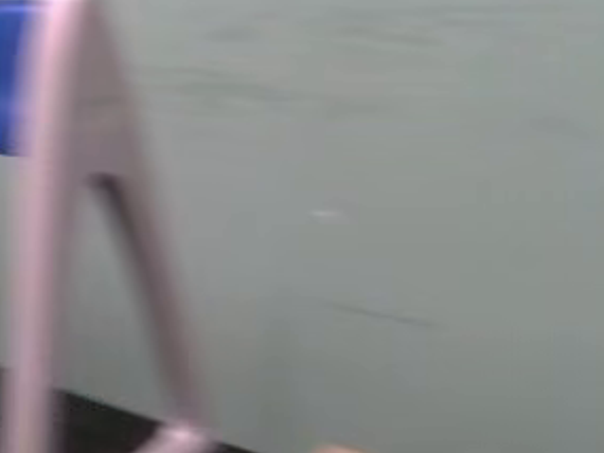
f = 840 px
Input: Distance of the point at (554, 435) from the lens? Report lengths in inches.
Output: 28 in.
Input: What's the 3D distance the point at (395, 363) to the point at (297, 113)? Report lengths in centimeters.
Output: They're about 24 cm apart.
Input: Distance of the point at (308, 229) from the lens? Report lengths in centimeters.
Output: 76 cm or so.
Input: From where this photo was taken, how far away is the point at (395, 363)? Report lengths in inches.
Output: 30 in, roughly.
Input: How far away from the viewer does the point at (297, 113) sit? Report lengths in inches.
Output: Estimated at 29 in.
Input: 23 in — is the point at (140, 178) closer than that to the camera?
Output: yes
